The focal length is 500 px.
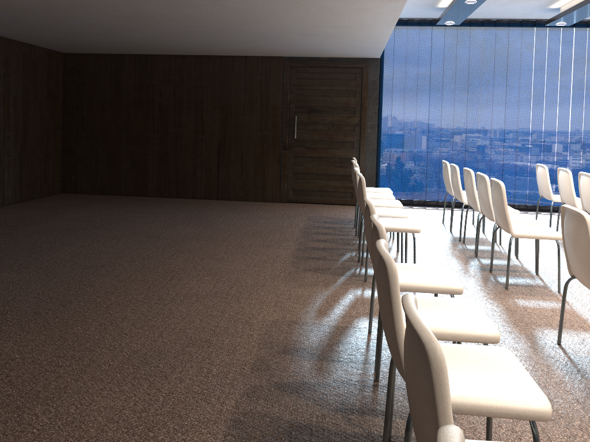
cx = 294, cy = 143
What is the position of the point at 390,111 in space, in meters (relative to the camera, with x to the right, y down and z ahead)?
(1.61, -0.53, 8.53)

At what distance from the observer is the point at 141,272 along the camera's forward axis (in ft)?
14.3

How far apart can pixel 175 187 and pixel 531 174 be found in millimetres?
5955

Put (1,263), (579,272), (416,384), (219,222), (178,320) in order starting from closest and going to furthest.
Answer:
1. (416,384)
2. (579,272)
3. (178,320)
4. (1,263)
5. (219,222)

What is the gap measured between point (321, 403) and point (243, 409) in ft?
1.21

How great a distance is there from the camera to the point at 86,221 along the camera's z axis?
647 cm

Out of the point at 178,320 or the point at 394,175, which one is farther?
the point at 394,175

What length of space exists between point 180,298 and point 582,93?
290 inches

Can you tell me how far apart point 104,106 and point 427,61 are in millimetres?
5568

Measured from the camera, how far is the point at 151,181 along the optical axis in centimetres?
872

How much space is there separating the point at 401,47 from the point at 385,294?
23.8 ft

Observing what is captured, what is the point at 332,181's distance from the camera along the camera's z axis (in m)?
8.46

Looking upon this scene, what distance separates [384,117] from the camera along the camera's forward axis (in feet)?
27.9

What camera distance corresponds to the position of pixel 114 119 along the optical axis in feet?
28.7

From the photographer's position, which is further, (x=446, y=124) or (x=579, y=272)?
(x=446, y=124)

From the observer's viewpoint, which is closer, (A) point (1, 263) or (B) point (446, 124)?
(A) point (1, 263)

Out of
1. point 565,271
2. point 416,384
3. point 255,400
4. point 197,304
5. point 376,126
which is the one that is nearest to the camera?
point 416,384

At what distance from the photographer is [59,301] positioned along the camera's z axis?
143 inches

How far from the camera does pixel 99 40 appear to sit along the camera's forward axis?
7.31 meters

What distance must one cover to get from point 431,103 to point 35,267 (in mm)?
6306

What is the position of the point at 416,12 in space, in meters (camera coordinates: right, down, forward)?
(1.93, -2.06, 8.00)

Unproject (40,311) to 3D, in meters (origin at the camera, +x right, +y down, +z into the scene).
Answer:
(-1.73, 1.14, 3.42)

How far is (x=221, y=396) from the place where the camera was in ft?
7.94
